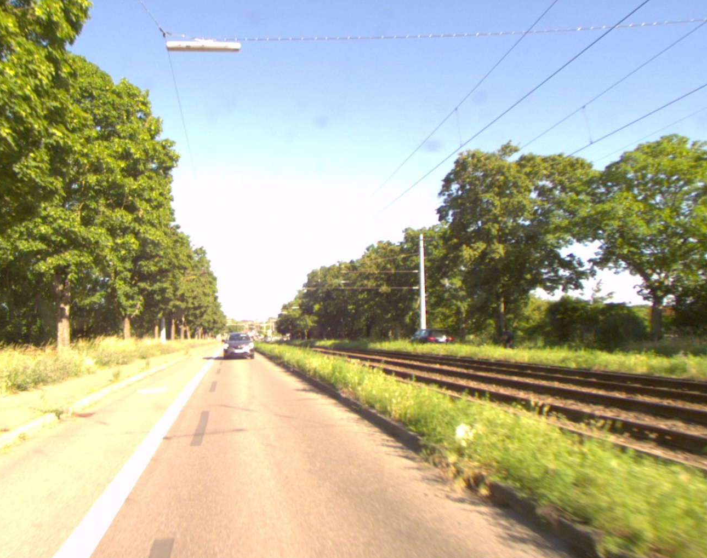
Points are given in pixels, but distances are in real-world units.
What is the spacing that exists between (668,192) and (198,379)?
1109 inches

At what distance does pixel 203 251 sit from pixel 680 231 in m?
40.4

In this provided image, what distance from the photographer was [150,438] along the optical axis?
7.03 m

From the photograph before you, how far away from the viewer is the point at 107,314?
126 feet

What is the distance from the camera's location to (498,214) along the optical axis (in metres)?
33.5

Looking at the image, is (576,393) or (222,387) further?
(222,387)

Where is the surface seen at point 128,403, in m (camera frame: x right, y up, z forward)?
(-5.36, -2.95, 10.78)

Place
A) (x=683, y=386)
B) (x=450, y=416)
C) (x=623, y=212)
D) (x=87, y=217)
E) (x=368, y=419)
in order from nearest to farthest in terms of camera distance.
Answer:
1. (x=450, y=416)
2. (x=368, y=419)
3. (x=683, y=386)
4. (x=87, y=217)
5. (x=623, y=212)

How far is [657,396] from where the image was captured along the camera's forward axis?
11.9 meters

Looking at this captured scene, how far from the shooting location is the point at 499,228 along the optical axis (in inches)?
1314

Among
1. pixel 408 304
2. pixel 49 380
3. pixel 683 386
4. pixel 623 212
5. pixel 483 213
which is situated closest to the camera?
pixel 49 380

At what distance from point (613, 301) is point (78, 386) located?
35.3 m

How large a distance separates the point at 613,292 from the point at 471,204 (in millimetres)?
13805

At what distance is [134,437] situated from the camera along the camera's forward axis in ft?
23.6

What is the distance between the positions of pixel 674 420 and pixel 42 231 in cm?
1571

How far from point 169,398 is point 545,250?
26856 mm

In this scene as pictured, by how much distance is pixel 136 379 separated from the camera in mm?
15447

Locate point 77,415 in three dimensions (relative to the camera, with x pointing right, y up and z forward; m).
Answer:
(-5.74, -2.81, 9.15)

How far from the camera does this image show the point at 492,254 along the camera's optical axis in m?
32.6

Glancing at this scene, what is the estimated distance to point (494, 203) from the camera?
33561 mm

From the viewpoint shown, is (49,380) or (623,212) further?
(623,212)

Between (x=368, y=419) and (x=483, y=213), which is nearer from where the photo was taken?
(x=368, y=419)

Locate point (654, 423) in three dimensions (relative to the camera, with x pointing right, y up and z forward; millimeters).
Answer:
(4120, -2132, 8319)
